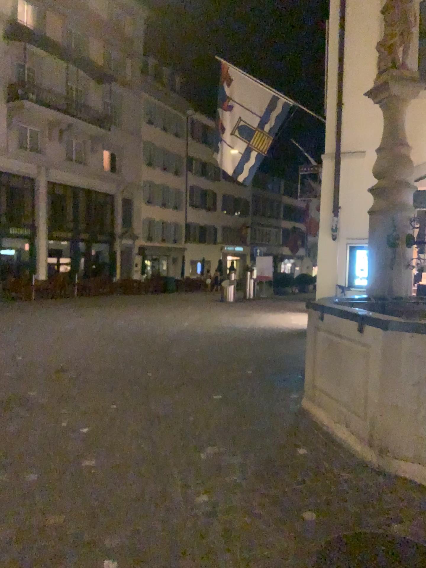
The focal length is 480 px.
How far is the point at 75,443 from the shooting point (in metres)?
3.99

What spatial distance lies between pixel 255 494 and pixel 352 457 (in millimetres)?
944

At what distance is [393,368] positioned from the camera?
3.44 m

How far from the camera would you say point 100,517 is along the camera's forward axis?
292 cm

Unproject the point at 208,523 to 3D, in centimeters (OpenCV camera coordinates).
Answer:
(-2, 149, 289)

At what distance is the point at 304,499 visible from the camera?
312cm

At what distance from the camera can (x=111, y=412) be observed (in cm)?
462

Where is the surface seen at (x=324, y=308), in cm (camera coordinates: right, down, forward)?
(107, 29, 455)

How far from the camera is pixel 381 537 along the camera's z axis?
2.70 metres

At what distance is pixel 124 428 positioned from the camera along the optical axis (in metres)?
4.30

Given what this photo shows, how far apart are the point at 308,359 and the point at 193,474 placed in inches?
72.7

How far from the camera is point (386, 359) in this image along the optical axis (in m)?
3.50

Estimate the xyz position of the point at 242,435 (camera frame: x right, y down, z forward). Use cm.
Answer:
(26, 136, 414)

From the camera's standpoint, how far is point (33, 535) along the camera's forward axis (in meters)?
2.69

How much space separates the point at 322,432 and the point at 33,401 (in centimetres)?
283
